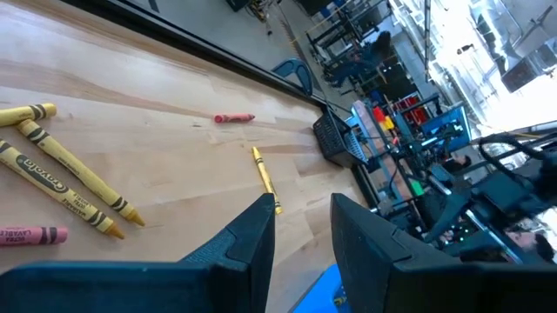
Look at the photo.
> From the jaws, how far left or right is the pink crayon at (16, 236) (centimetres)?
Left 14cm.
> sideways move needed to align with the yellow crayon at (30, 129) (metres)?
Left 0.16m.
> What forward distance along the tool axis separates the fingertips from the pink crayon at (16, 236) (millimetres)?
19mm.
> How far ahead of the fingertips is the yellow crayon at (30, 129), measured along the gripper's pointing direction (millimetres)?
63mm.
